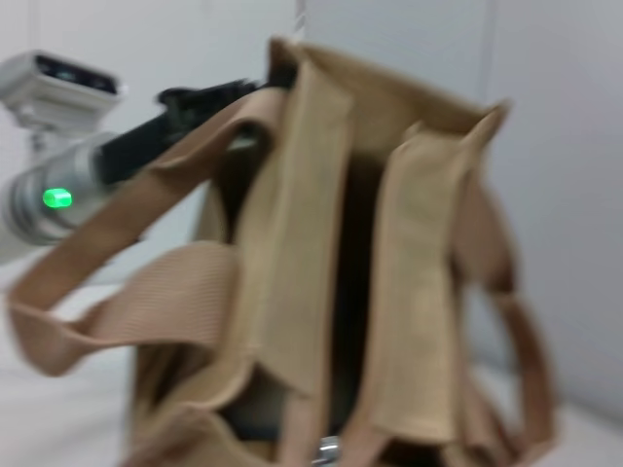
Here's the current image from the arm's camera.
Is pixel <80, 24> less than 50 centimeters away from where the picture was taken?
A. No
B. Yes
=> A. No
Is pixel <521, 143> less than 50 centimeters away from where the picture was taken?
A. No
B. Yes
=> A. No
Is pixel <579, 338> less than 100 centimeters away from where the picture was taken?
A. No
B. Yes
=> B. Yes
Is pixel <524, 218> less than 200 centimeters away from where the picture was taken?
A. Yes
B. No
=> A. Yes
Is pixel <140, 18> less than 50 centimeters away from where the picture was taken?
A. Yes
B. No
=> B. No
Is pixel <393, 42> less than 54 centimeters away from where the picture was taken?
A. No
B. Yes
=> A. No
